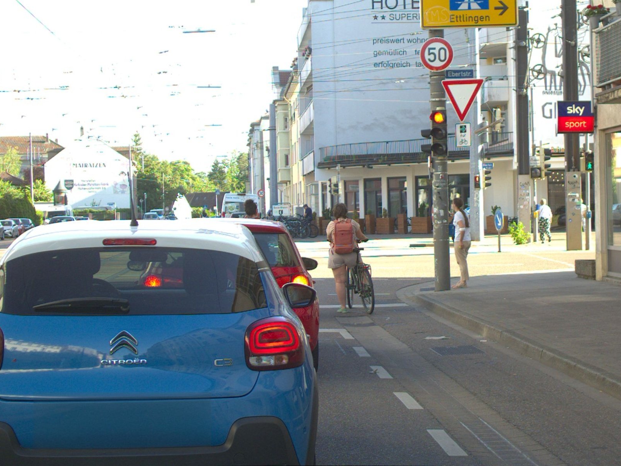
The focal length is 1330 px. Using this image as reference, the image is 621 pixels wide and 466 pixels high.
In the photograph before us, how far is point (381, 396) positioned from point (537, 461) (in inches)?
114

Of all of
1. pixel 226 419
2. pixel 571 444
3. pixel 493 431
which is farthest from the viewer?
pixel 493 431

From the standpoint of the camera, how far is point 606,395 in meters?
10.8

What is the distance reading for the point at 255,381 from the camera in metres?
5.67

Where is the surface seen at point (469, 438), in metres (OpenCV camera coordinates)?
(1.09, 1.40, 9.14)

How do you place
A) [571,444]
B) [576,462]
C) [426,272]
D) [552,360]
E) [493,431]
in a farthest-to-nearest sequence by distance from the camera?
[426,272], [552,360], [493,431], [571,444], [576,462]

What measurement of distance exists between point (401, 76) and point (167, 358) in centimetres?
6919

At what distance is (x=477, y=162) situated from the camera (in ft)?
223

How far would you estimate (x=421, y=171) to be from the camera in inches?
2770

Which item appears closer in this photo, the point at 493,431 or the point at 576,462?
the point at 576,462

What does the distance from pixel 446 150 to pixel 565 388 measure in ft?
208

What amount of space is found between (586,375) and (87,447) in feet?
22.9

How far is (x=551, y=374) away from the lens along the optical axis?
12.3m

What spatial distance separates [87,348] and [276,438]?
877mm

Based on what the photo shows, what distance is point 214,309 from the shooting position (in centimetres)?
566

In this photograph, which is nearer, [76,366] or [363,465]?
[76,366]

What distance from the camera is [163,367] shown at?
5.57 meters

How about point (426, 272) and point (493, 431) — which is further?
point (426, 272)

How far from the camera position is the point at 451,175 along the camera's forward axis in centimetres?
6921

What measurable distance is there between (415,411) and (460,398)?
1009mm

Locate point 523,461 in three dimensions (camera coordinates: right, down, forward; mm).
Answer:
(1333, 1417, 8324)

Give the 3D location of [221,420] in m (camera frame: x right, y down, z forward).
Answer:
(-0.37, 0.78, 5.58)

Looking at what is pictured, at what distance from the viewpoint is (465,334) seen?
652 inches
